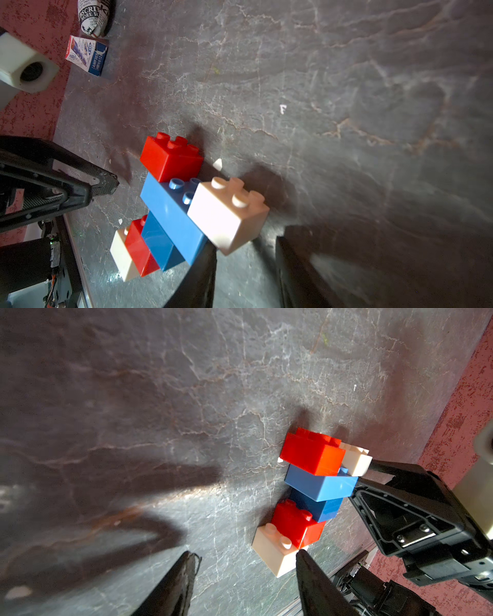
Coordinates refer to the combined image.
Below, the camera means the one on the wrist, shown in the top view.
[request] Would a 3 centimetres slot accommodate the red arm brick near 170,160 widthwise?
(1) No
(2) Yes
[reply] 1
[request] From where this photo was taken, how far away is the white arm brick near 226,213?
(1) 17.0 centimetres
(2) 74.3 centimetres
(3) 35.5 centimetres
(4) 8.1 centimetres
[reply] 4
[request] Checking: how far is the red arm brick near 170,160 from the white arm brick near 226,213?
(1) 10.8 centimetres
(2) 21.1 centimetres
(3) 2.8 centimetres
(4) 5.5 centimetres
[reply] 4
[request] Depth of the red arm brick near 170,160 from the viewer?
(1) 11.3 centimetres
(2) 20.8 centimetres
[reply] 1
